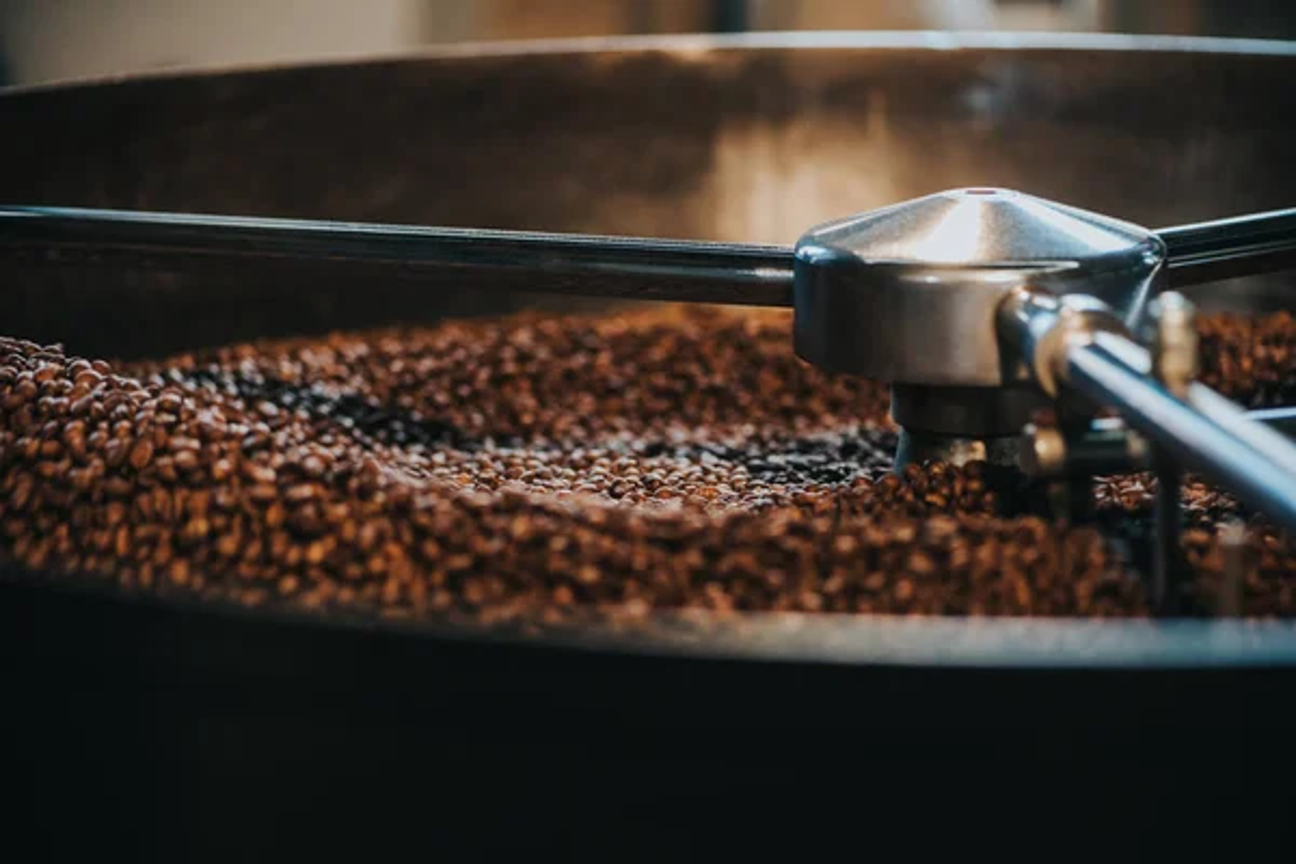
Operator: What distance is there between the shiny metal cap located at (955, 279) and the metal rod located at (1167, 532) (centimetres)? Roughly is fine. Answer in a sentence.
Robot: As the crow flies, the shiny metal cap located at (955, 279) to the metal rod located at (1167, 532) is 20 cm.
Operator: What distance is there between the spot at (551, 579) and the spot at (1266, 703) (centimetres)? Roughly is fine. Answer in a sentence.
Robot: As the crow flies, the spot at (551, 579) to the spot at (1266, 703) is 26 cm.
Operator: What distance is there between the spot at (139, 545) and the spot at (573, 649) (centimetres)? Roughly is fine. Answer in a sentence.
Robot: As the crow flies, the spot at (139, 545) to the spot at (573, 649) is 28 cm.
